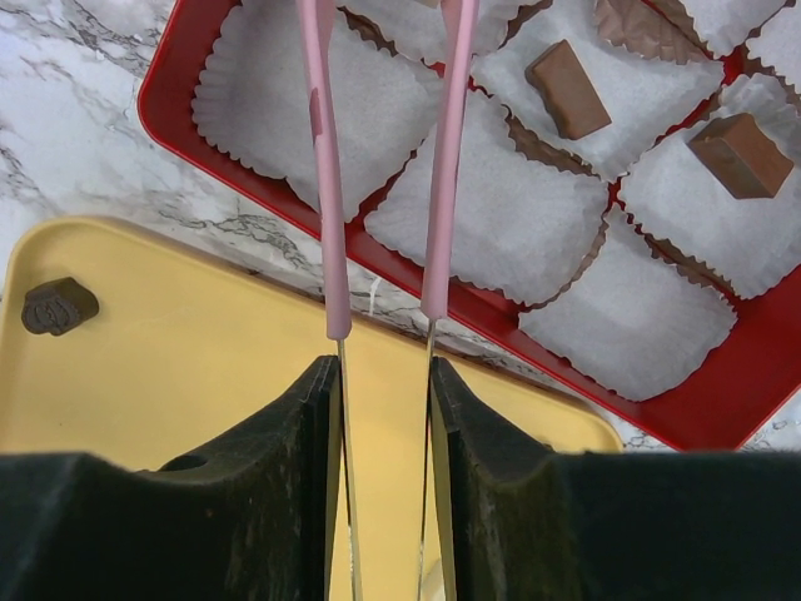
Q1. Which side should I shove the yellow tray at 193,343 from, right or left, so it slides out of the frame across the more distant side edge?
Options: left | right
A1. left

Q2. If the yellow tray at 193,343 swapped spots with whatever lies at the centre of the frame, would the centre item head right or left?
Options: left | right
A2. left

Q3. After flipping this image so left swaps with right, is the red box at 749,376 on the left or right?
Options: left | right
A3. left

